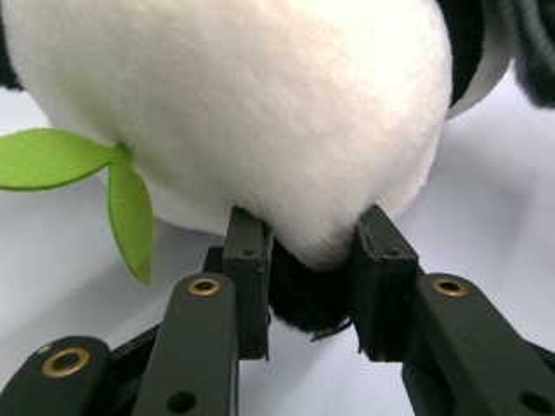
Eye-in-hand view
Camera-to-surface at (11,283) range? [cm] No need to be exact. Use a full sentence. The picture puts the surface at (11,283) at a depth of 12 centimetres.
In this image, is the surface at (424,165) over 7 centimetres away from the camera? yes
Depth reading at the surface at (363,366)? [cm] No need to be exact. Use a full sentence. The surface at (363,366) sits 15 centimetres from the camera.
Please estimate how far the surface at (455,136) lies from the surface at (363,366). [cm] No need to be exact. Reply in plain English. Straight-line distance, the surface at (455,136) to the surface at (363,366): 19 centimetres.
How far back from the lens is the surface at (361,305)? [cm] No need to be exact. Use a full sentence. From the lens, the surface at (361,305) is about 8 centimetres away.
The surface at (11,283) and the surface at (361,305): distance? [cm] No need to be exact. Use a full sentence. The distance separating the surface at (11,283) and the surface at (361,305) is roughly 11 centimetres.
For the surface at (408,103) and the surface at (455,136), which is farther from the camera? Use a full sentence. For the surface at (408,103) versus the surface at (455,136), the deeper object is the surface at (455,136).
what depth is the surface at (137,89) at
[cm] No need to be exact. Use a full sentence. Measured from the camera, the surface at (137,89) is 8 centimetres away.
